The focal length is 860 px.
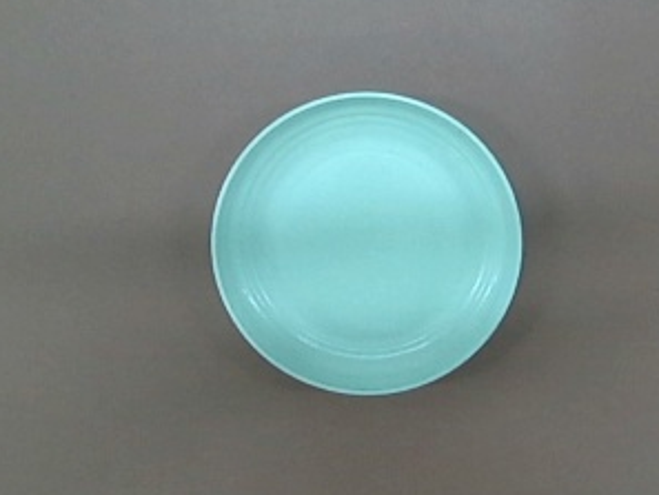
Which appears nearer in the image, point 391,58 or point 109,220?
point 391,58

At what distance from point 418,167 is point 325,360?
14.3 centimetres

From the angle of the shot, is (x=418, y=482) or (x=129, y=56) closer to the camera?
(x=129, y=56)

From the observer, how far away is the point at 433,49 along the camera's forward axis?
545 millimetres

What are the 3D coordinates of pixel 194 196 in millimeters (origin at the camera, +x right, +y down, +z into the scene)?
(-88, -34, 577)

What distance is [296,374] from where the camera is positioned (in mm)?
573

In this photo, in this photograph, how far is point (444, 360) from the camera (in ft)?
1.856

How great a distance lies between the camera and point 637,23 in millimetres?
531

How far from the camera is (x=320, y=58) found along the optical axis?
55.1 cm

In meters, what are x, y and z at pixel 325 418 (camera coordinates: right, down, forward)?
(-0.002, 0.118, 0.607)

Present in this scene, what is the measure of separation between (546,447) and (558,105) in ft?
0.785

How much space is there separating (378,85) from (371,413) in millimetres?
226

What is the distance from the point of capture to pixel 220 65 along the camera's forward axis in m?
0.557

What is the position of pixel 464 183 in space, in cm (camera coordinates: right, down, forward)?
(8.9, -4.2, 55.6)

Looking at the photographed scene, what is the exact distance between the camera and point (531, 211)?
1.850 feet

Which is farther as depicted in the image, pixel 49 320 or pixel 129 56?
pixel 49 320

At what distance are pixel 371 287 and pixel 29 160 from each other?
0.239 meters

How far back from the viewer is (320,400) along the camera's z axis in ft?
1.981

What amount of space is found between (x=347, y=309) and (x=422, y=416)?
0.309 ft

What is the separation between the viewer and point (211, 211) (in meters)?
0.579

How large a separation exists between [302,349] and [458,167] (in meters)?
0.159
